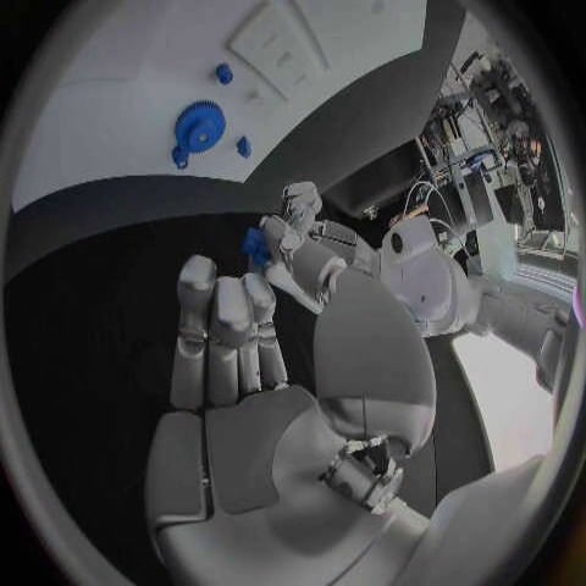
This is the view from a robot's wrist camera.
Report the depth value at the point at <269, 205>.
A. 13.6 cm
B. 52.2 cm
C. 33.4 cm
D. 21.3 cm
B. 52.2 cm
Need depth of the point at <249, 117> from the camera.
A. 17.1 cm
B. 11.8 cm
A. 17.1 cm
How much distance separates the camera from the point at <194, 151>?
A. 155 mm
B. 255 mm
A. 155 mm
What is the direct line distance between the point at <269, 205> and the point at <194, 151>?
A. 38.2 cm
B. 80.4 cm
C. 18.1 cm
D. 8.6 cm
A. 38.2 cm
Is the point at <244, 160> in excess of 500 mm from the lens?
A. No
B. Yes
A. No
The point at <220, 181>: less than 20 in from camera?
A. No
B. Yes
B. Yes
